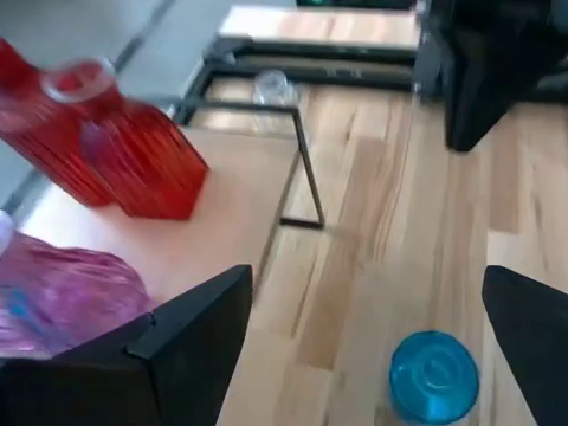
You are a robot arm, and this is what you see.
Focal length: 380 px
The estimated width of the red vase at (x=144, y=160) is 5.4 cm.
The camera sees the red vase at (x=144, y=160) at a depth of 24.1 cm.
